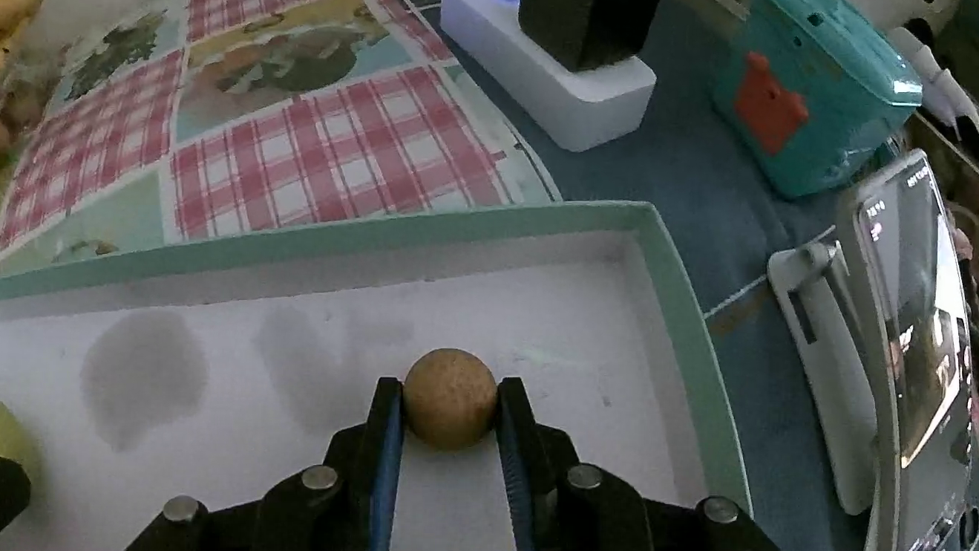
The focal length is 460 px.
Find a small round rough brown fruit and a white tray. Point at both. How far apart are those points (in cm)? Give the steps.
Small round rough brown fruit: at (448, 383), depth: about 11.0 cm
White tray: at (572, 299), depth: about 14.1 cm
Offset in the image plane: about 4.4 cm
Depth offset = 14.1 - 11.0 = 3.1 cm
Distance = sqrt(offset in the image plane^2 + depth offset^2) = sqrt(4.4^2 + 3.1^2) = 5.4 cm
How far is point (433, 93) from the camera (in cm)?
18.0
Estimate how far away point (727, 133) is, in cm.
18.6
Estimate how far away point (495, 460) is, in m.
0.120
